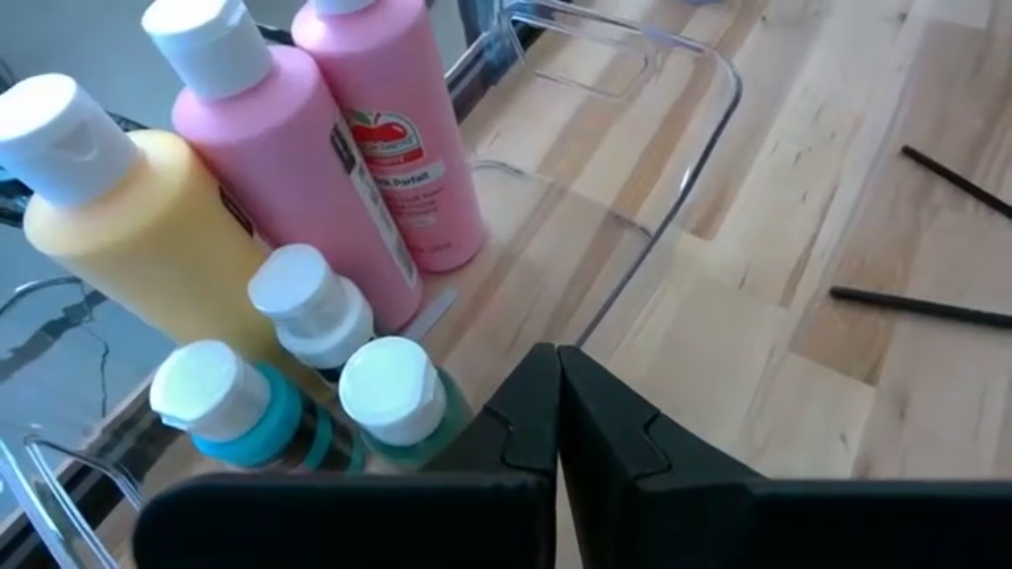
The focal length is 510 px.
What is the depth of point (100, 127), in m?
0.135
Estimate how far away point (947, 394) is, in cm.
22.1
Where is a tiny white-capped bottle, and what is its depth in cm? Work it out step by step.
Location: (313, 305)
Edge pixels: (280, 344), (341, 277)
Size in pixels = sqrt((341 - 280)**2 + (344 - 277)**2) = 91 px
Real size ~ 3.3 cm
Depth = focal length * real size / size in pixels = 510 * 3.3 / 91 = 18.5 cm
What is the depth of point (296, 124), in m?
0.166
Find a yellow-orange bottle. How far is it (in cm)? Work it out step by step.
Location: (132, 220)
Edge pixels: (119, 302), (206, 171)
Size in pixels = sqrt((206 - 119)**2 + (302 - 171)**2) = 157 px
Real size ~ 4.8 cm
Depth = focal length * real size / size in pixels = 510 * 4.8 / 157 = 15.6 cm
